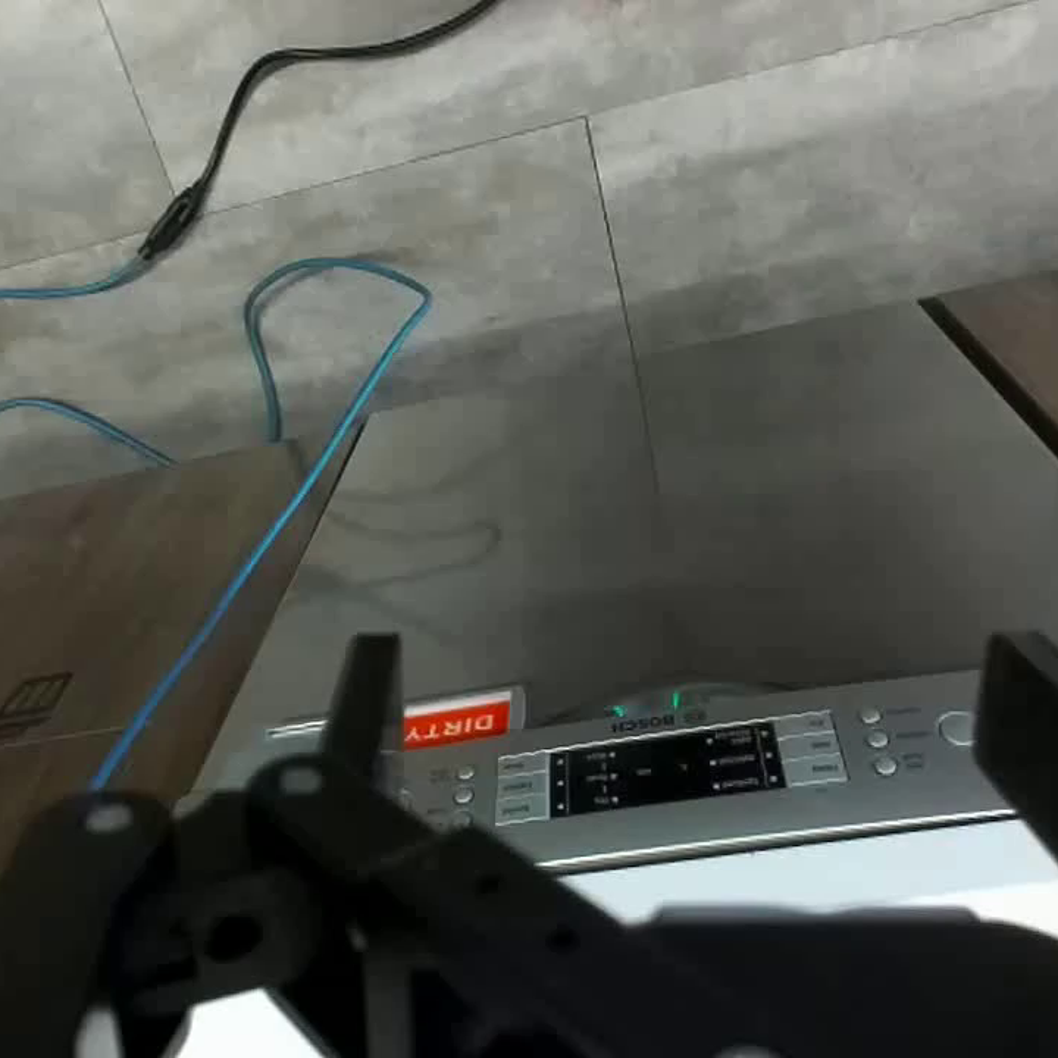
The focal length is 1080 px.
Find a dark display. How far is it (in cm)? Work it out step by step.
Pixel: (711, 761)
Opposite edges: (551, 784), (777, 754)
Apparent span = √((777 − 551)² + (784 − 754)²) = 228 px
Physical span ≈ 11.6 cm
Depth = focal length × physical span ÷ apparent span = 1080 × 11.6 ÷ 228 = 54.9 cm
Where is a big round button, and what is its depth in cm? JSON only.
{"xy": [947, 729], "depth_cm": 52.9}
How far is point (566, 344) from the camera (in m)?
1.203
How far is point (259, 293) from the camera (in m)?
1.222
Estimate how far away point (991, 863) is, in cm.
47.6
